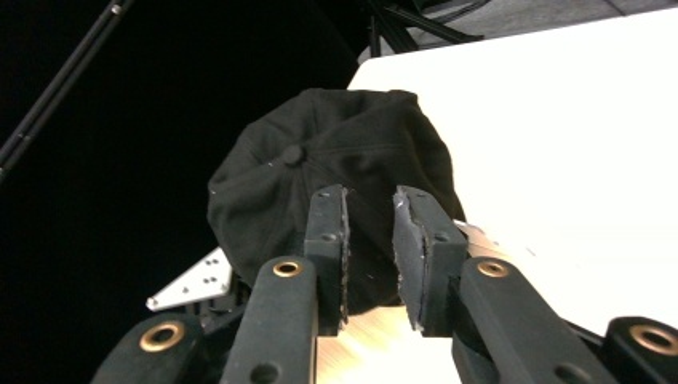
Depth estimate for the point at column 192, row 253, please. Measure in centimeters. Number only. 130
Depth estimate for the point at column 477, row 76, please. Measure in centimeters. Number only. 51
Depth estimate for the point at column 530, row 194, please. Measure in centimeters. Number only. 38
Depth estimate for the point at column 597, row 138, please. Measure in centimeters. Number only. 36
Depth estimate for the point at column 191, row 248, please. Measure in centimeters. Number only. 129
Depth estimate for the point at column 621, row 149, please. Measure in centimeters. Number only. 34
